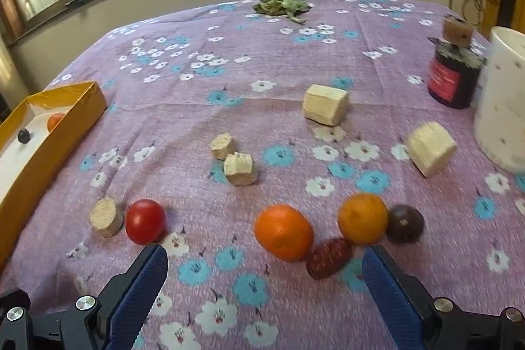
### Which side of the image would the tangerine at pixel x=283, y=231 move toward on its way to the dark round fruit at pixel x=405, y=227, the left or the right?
Right

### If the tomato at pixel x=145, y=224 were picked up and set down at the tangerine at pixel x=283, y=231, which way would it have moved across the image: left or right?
Right

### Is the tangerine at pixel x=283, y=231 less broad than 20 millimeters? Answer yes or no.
No

